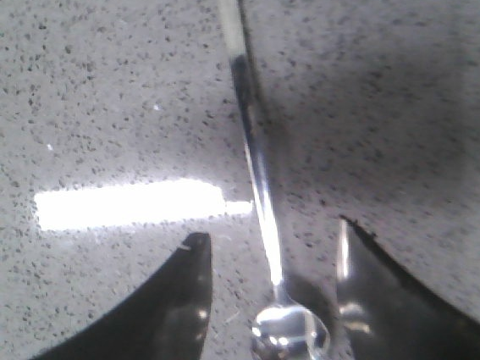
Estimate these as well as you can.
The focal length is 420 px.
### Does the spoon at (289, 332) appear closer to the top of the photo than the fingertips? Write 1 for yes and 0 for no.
0

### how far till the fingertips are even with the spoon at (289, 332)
about 5.8 centimetres

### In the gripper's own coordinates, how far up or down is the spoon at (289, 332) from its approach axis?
down by 8.2 centimetres

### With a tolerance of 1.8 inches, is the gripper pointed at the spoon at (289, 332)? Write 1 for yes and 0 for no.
0

